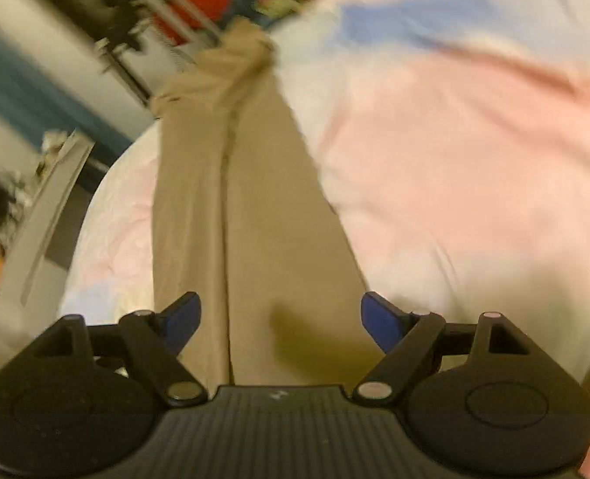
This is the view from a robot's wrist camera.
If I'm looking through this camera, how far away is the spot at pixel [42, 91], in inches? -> 49.8 in
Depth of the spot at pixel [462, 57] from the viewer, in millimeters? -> 235 mm
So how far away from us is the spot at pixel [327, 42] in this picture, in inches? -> 15.1 in
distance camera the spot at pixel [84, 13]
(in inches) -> 46.3 in
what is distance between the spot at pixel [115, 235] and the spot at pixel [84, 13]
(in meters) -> 1.650 m
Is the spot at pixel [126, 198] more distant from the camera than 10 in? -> yes
